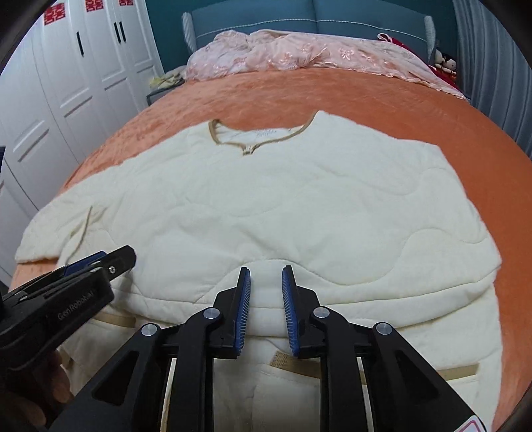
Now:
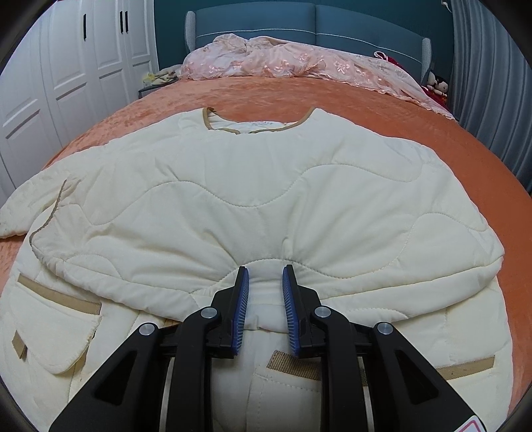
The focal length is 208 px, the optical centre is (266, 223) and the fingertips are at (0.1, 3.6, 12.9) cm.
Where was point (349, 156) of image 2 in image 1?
[349, 167]
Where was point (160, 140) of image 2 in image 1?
[171, 158]
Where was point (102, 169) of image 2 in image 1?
[124, 195]
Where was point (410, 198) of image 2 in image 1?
[407, 212]
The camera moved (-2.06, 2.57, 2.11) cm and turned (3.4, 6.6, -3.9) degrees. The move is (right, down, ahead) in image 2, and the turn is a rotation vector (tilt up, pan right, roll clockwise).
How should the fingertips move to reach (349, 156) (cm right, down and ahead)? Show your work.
Match in image 1: (349, 167)
Lens distortion: too large to triangulate
Estimated depth ≈ 14.4 cm
Right of the camera ≈ 6.4 cm
Down from the camera ≈ -5.1 cm
Offset = (right, down, depth) − fingertips = (6.4, -5.1, 14.4) − (0.1, 3.6, 12.9) = (6.3, -8.7, 1.5) cm
Would the fingertips close on that exact spot? no
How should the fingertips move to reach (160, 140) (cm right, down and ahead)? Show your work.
Match in image 1: (171, 158)
Lens distortion: too large to triangulate
Estimated depth ≈ 21.9 cm
Right of the camera ≈ -13.4 cm
Down from the camera ≈ -10.5 cm
Offset = (right, down, depth) − fingertips = (-13.4, -10.5, 21.9) − (0.1, 3.6, 12.9) = (-13.5, -14.1, 9.0) cm
Would the fingertips close on that exact spot? no
